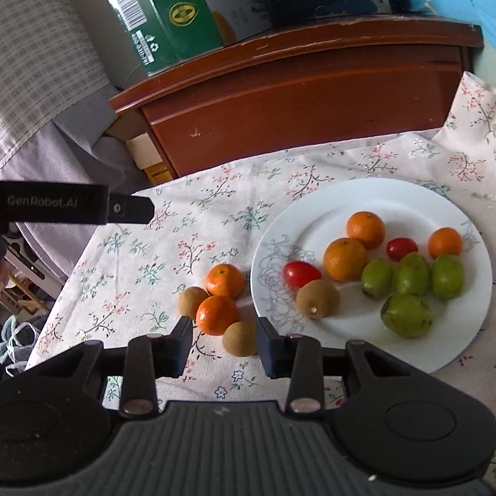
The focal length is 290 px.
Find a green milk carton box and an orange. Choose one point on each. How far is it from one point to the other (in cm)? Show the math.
Green milk carton box: pixel (166, 31), depth: about 24.7 cm
Orange: pixel (217, 312), depth: about 21.1 cm
Gap in the image plane: about 30.6 cm
Depth gap = 24.7 - 21.1 = 3.6 cm
Straight-line distance = sqrt(gap in the image plane^2 + depth gap^2) = sqrt(30.6^2 + 3.6^2) = 30.8 cm
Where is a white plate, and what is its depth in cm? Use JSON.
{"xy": [410, 210], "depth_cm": 22.0}
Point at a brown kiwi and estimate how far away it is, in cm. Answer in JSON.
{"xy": [317, 300], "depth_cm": 18.4}
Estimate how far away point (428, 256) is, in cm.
18.6
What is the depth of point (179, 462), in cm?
4.1
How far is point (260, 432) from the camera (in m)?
0.05
